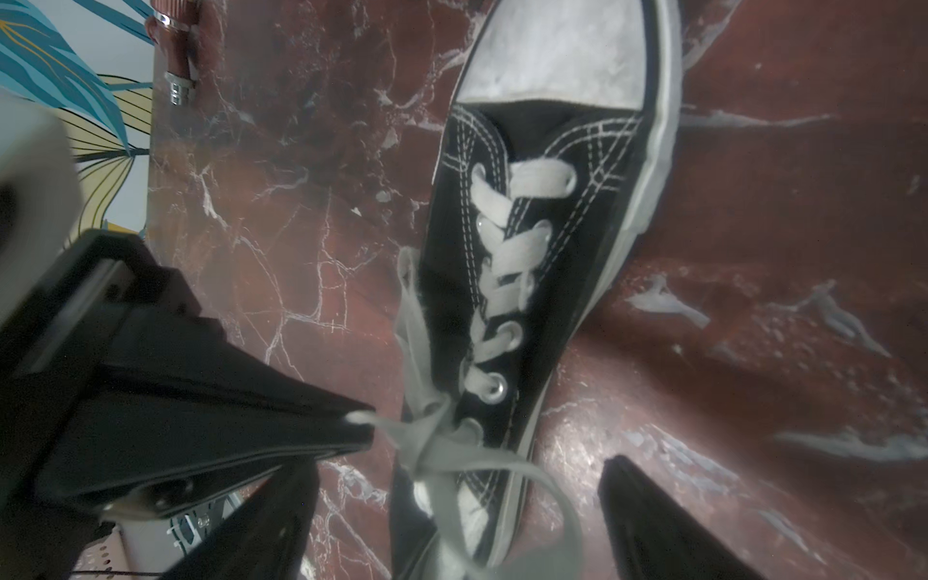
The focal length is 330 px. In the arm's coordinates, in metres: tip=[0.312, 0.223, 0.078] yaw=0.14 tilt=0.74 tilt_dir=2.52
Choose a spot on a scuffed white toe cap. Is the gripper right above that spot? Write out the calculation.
Scuffed white toe cap: at (556, 49)
Where the gripper would land: (464, 466)
Error right in the image ≈ 0.023 m
Error up in the image ≈ 0.118 m
Image right, in the arm's axes = (cos(yaw), sin(yaw)) = (cos(0.14), sin(0.14)) = (0.990, 0.140)
Image up, in the arm's axes = (-sin(yaw), cos(yaw)) = (-0.140, 0.990)
Move = error right × image right + error up × image up = 0.023 × (0.990, 0.140) + 0.118 × (-0.140, 0.990) = (0.006, 0.120) m
Goal = tip + move = (0.312, 0.223) + (0.006, 0.120) = (0.318, 0.343) m
Distance to move = √(0.006² + 0.120²) = 0.120 m
Lined up (within 0.02 m)? 0.120 ≥ 0.02, so no
